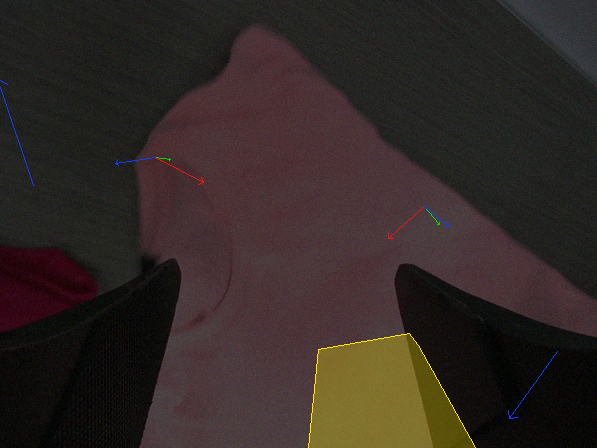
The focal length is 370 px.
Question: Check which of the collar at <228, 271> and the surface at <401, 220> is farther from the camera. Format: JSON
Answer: {"value": "surface at <401, 220>"}

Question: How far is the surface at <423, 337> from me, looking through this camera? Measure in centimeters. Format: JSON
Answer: {"value_cm": 12.2}

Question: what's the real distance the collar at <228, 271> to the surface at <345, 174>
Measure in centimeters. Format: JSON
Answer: {"value_cm": 12.9}

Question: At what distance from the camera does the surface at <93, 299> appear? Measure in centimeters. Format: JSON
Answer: {"value_cm": 10.3}

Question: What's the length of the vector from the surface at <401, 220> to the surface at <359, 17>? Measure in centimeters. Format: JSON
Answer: {"value_cm": 18.2}

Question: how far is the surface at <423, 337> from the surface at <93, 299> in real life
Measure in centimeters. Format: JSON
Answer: {"value_cm": 10.3}

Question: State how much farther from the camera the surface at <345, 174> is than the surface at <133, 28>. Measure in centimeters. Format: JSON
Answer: {"value_cm": 7.3}

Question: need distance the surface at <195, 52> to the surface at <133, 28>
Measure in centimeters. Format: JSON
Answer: {"value_cm": 4.3}

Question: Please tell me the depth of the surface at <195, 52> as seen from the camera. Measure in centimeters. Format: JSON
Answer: {"value_cm": 26.4}

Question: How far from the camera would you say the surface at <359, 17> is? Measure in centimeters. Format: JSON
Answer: {"value_cm": 30.4}

